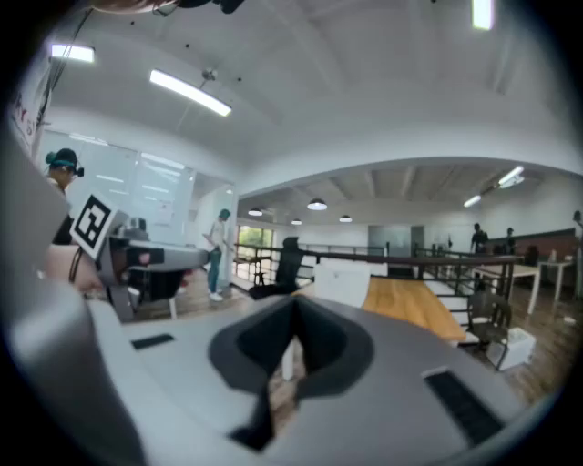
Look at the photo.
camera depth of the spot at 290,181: 2.30 m.
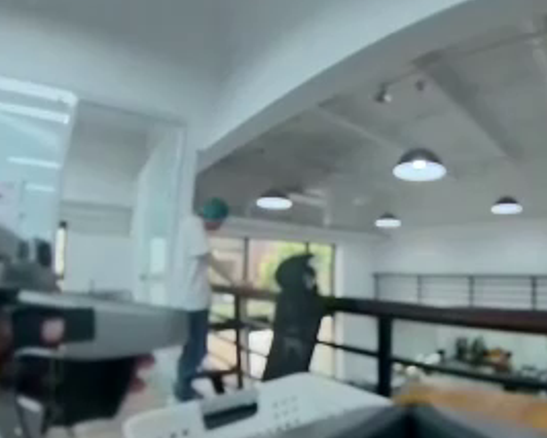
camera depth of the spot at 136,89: 2.81 m.
